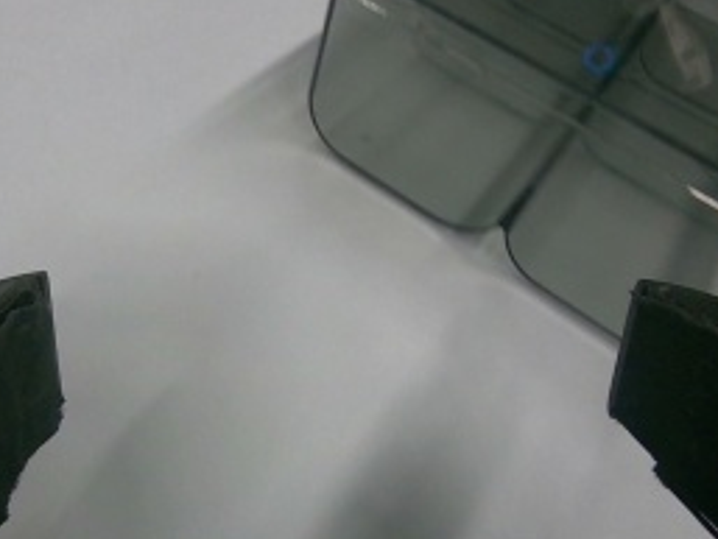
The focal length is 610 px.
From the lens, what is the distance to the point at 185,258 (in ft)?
0.454

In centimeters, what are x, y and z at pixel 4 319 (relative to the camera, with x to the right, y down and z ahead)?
(-4.5, 0.6, 7.2)

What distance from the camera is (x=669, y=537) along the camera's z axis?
5.19 inches

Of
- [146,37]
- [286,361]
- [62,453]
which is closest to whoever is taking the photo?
[62,453]

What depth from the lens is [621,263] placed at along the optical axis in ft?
0.565

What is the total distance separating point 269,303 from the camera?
0.452 feet

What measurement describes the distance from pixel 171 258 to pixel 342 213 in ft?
0.151

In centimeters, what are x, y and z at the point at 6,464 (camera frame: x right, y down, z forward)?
(-4.5, 2.5, 7.1)

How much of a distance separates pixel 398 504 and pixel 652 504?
5.6cm

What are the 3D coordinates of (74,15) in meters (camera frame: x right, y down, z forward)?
(-0.087, -0.078, 0.177)

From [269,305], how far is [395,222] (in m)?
0.044

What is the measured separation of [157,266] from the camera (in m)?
0.135

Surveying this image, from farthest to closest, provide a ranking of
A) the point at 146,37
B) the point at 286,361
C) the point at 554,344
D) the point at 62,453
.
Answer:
the point at 146,37, the point at 554,344, the point at 286,361, the point at 62,453

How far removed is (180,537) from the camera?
10.4 cm

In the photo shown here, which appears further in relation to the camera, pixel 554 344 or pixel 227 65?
pixel 227 65

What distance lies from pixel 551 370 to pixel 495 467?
30 millimetres

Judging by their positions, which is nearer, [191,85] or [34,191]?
[34,191]

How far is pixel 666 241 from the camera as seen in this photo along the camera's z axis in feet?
0.593

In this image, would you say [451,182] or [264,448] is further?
[451,182]

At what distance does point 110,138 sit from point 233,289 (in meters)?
0.056

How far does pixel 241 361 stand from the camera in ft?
0.418

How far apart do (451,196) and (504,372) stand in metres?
0.052

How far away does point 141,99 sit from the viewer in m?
0.164
